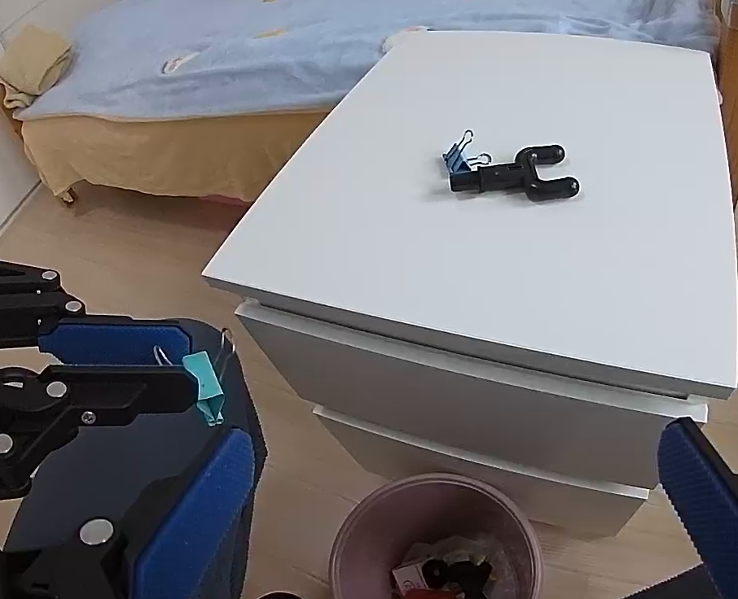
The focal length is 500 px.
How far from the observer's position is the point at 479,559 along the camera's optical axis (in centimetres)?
56.9

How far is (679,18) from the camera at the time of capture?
0.463 metres

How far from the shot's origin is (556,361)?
0.245 m

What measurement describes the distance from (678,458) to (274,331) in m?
0.320

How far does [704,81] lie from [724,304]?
10.26 inches

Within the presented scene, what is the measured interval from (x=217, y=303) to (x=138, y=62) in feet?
1.956

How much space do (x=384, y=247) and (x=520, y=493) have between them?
315mm

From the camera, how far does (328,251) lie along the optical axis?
1.079 ft

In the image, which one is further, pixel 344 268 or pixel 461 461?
pixel 461 461

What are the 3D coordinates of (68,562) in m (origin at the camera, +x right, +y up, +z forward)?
(-0.052, -0.043, 0.064)

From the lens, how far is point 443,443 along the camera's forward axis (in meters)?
0.443

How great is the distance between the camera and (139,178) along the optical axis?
112.0 centimetres

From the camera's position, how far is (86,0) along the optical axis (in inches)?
68.24

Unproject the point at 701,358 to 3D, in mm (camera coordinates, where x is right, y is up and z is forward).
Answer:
(164, -31, 209)

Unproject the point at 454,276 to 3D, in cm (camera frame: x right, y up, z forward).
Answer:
(4.9, 1.3, 28.7)

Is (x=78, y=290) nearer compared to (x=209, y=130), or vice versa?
(x=209, y=130)

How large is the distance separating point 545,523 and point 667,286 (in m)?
0.479

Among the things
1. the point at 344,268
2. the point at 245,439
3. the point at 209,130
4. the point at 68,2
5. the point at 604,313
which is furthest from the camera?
the point at 68,2

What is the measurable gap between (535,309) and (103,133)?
1.132 metres

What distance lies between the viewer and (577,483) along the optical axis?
0.389 metres

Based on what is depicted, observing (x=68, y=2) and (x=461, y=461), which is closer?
(x=461, y=461)

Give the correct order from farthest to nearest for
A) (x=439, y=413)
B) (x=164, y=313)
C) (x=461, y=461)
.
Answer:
(x=164, y=313) → (x=461, y=461) → (x=439, y=413)

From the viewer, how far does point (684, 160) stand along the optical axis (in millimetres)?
294
